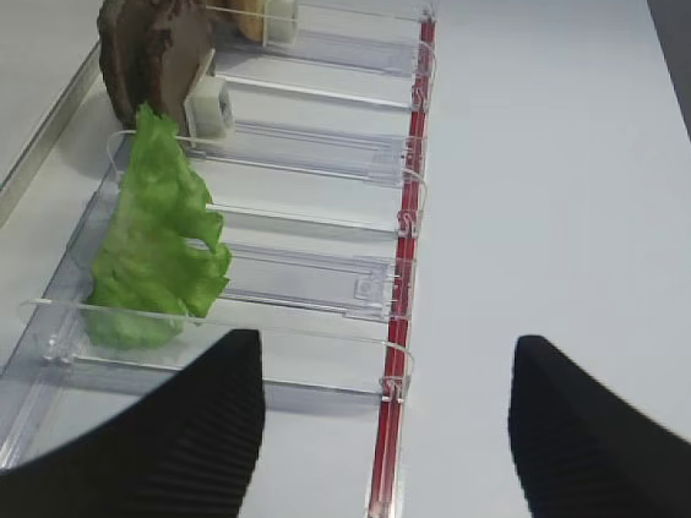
shift to point the fingers at the red strip: Left by 0.1 inches / down by 4.8 inches.
estimated depth of the red strip: 11.6 inches.
